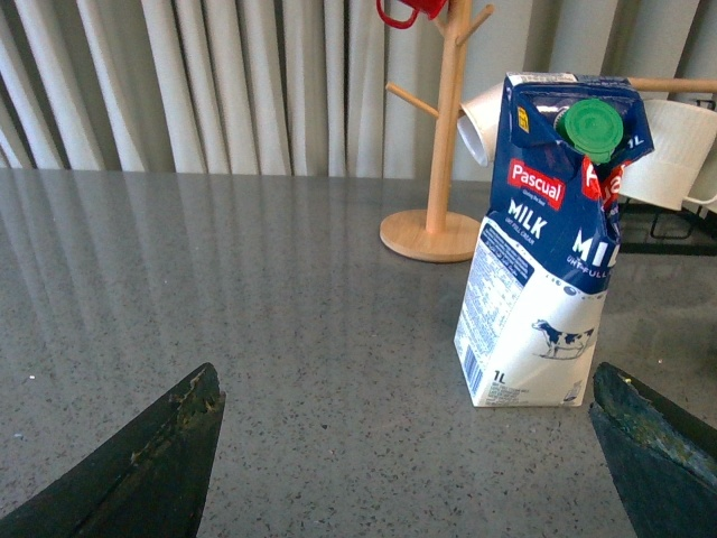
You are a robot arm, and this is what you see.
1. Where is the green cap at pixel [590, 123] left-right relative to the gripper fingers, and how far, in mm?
Best guess: 106 mm to the right.
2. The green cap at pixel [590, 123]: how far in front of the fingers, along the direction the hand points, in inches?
Approximately 5.9 in.
